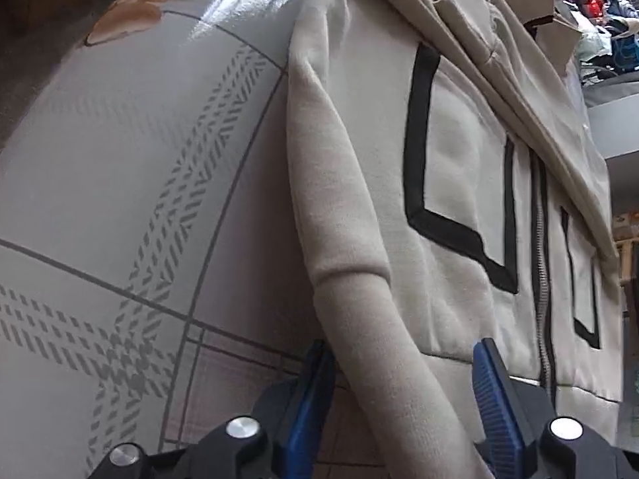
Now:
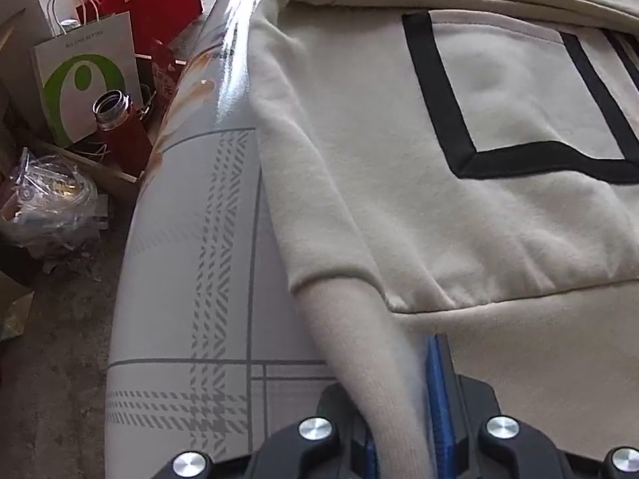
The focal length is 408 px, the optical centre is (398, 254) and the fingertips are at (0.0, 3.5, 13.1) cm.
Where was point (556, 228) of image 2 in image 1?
[454, 303]
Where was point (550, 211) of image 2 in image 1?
[454, 287]
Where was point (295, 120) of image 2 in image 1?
[332, 98]
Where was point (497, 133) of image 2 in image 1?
[442, 200]
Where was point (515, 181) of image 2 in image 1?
[442, 250]
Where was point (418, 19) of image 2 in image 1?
[429, 55]
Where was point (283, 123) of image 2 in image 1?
[323, 95]
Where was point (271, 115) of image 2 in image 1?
[315, 82]
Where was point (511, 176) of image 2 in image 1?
[440, 244]
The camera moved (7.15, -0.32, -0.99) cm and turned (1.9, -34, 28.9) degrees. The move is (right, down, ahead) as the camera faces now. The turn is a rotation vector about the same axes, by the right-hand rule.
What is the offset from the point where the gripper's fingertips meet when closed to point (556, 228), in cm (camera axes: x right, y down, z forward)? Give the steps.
Match in image 1: (454, 303)
Lens distortion: small
With the camera's turn undone = (454, 303) rotated by (-1.9, 34, -28.9) degrees = (781, 215)
Shift in x = 781 - 556 = 225 px
Pixels from centre = 781 - 398 = 383 px
Depth = (focal length * move right - pixels from centre * move ahead) / shift = (408 * 7.15 - 383 * (-0.99)) / 225 = (2917.2 - (-379.17)) / 225 = 3296.37 / 225 = 14.7 cm
Right of the camera: about 6.0 cm
Down from the camera: about -1.0 cm
From the fingertips = (right, down, depth) - fingertips = (6.0, -1.0, 14.7) - (0.0, 3.5, 13.1) = (6.0, -4.5, 1.6) cm
Between the fingers? no
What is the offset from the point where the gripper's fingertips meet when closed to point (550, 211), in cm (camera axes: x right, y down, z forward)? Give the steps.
Match in image 1: (454, 287)
Lens distortion: small
With the camera's turn undone = (454, 287) rotated by (-1.9, 34, -28.9) degrees = (768, 197)
Shift in x = 768 - 550 = 218 px
Pixels from centre = 768 - 398 = 370 px
Depth = (focal length * move right - pixels from centre * move ahead) / shift = (408 * 7.15 - 370 * (-0.99)) / 218 = (2917.2 - (-366.3)) / 218 = 3283.5 / 218 = 15.1 cm
Right of the camera: about 5.9 cm
Down from the camera: about -1.7 cm
From the fingertips = (right, down, depth) - fingertips = (5.9, -1.7, 15.1) - (0.0, 3.5, 13.1) = (5.9, -5.2, 2.0) cm
Between the fingers? no
